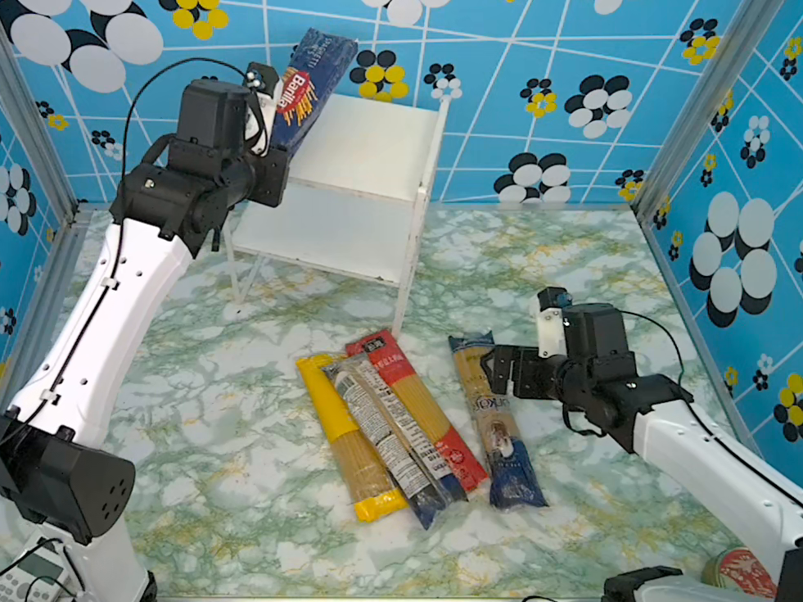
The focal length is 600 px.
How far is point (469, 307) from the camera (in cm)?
107.4
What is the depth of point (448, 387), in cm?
97.3
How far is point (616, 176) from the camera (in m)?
1.204
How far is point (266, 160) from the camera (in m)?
0.667
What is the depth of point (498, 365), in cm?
79.3
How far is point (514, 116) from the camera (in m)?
1.107
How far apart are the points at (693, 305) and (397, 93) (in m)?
0.672
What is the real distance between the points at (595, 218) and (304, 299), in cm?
61.2
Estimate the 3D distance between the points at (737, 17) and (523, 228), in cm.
47.5
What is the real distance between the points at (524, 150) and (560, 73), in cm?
17.1
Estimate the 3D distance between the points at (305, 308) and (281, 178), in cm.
44.1
